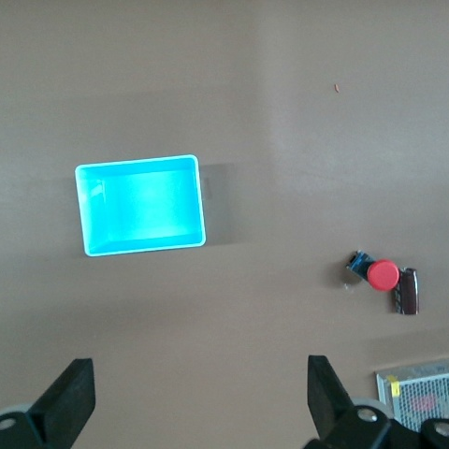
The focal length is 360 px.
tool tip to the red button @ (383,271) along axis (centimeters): 27.2
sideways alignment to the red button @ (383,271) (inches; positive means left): -7.9
